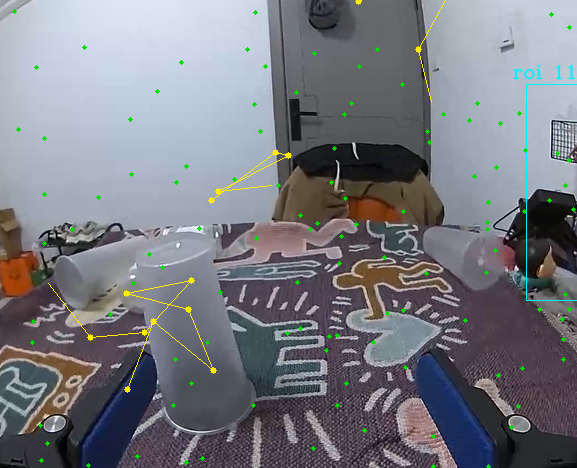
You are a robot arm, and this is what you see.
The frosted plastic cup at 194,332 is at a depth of 22.3 centimeters.
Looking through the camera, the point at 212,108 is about 179.1 centimeters away.
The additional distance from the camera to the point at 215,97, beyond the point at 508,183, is 73.2 centimeters.
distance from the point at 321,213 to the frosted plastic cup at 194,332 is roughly 103.4 centimeters
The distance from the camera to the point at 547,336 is 29.3 centimeters.
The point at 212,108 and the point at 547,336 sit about 186.3 centimeters from each other.
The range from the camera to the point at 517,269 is 44.9 centimeters.
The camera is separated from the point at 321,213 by 123.0 centimeters.
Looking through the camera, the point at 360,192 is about 121.0 centimeters away.
